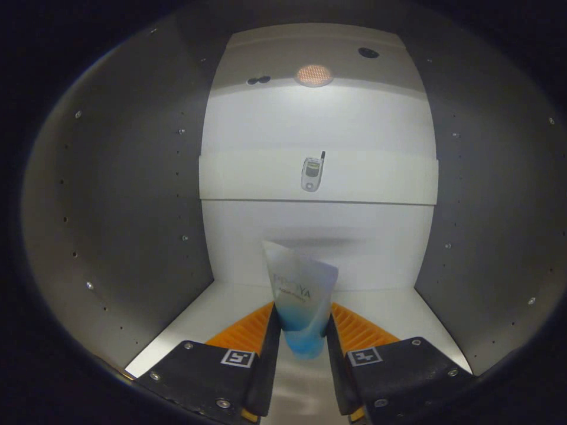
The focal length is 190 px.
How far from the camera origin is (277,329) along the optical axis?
0.365 ft

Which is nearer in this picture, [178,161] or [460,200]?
[460,200]

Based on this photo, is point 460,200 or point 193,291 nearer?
point 460,200

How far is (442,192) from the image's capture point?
0.625ft

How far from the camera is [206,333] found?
16.9cm

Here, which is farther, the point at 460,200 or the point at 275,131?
the point at 275,131

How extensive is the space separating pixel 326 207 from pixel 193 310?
243mm

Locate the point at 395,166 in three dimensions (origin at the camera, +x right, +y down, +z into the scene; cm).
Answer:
(14.3, -7.1, 21.5)

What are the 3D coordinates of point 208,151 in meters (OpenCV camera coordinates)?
(-0.111, -0.101, 0.257)

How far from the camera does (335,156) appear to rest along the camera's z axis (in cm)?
22.8

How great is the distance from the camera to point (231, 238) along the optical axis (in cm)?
27.2

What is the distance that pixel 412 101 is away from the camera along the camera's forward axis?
7.51 inches

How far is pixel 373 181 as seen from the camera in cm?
22.4

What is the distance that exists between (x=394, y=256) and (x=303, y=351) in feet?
0.65

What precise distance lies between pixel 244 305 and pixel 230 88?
0.37m

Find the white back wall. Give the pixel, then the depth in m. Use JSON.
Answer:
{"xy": [312, 247], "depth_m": 0.254}

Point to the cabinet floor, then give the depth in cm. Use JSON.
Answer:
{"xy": [205, 319], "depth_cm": 19.5}

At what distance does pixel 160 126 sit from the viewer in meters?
0.17

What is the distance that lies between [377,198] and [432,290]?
0.552 feet
